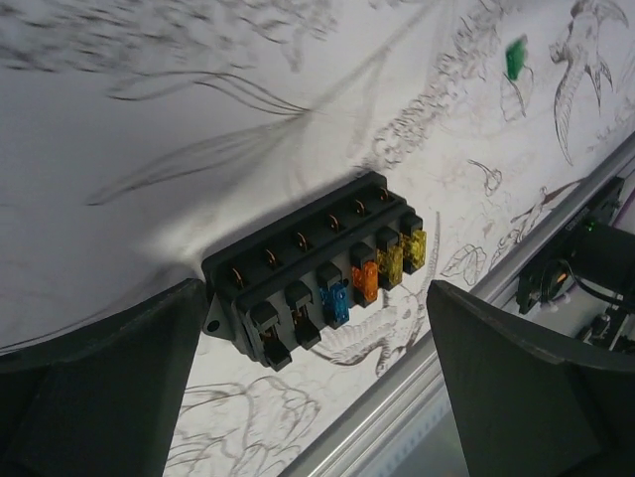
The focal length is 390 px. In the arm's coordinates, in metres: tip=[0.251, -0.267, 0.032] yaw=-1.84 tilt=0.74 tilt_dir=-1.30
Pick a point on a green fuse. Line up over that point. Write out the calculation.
Green fuse: pixel (517, 50)
Spot straight below the gripper: (301, 286)
Gap right in the image: about 0.174 m
Gap up in the image: about 0.074 m
Image right, in the arm's axes = (cos(yaw), sin(yaw)) = (cos(-1.84), sin(-1.84)) = (-0.266, -0.964)
Image up, in the arm's axes = (-sin(yaw), cos(yaw)) = (0.964, -0.266)
Move = gap right * image right + gap up * image up = 0.174 * (-0.266, -0.964) + 0.074 * (0.964, -0.266) = (0.025, -0.187) m
Goal = tip + move = (0.251, -0.267) + (0.025, -0.187) = (0.276, -0.454) m
Distance to move = sqrt(0.025^2 + (-0.187)^2) = 0.189 m
Lined up to begin with (within 0.02 m)? 0.189 >= 0.02, so no
